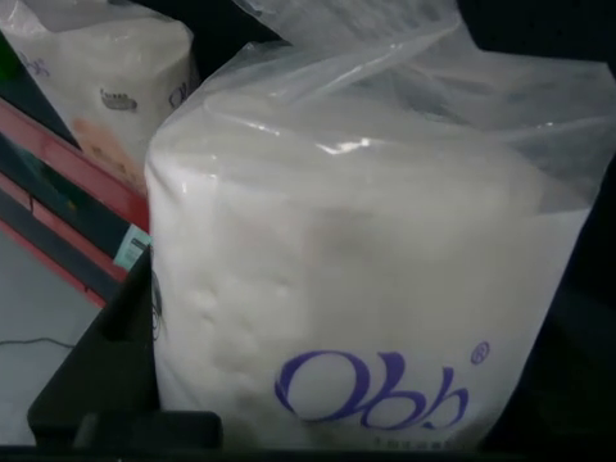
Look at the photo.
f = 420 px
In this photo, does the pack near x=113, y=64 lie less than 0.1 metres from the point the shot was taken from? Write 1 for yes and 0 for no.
0

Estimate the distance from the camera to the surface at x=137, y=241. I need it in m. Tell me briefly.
The depth of the surface at x=137, y=241 is 0.784 metres.

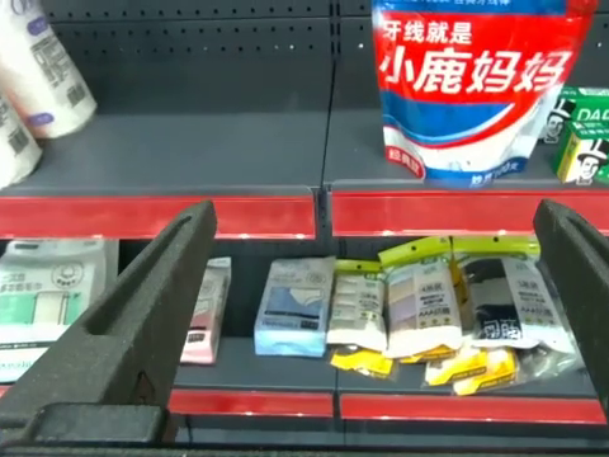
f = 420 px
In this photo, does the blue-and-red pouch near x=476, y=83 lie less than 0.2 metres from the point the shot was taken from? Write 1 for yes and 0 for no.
0

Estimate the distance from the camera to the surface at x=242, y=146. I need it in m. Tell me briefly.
The depth of the surface at x=242, y=146 is 0.433 metres.

